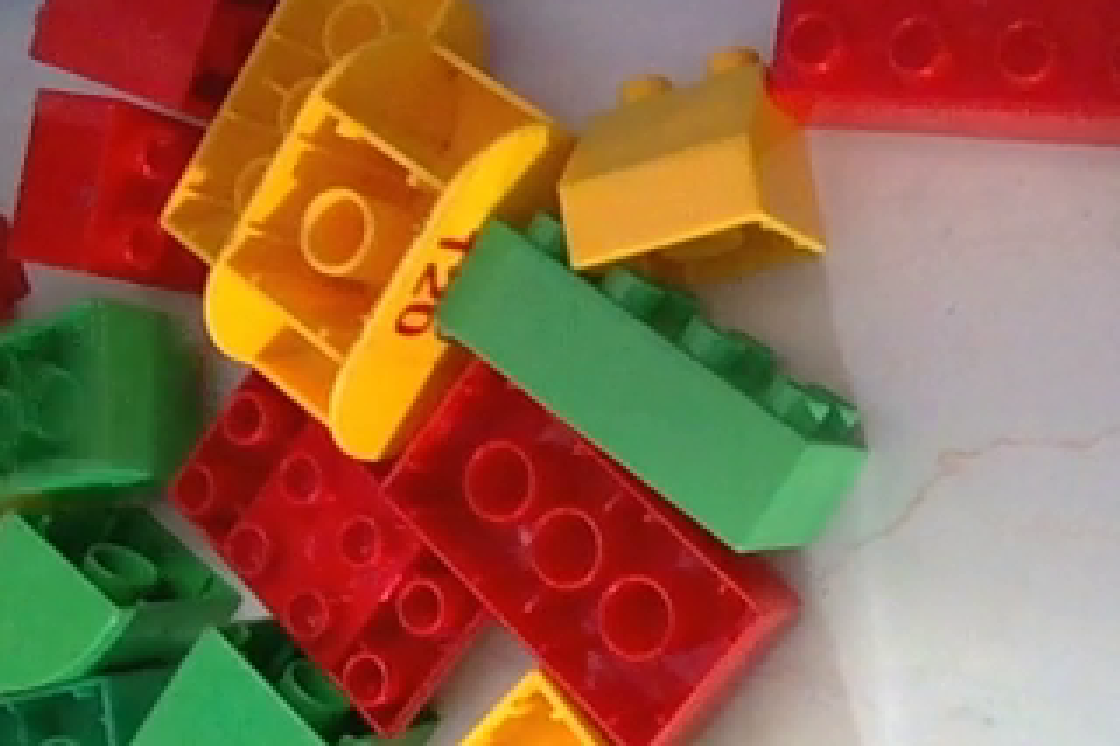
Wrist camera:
camera-nearest of the small green brick at (75, 404) and the green lego at (750, 446):
green lego
max dimension of the green lego at (750, 446) (centimeters):
6.6
gripper opening for the green lego at (750, 446) (centimeters):
2.5
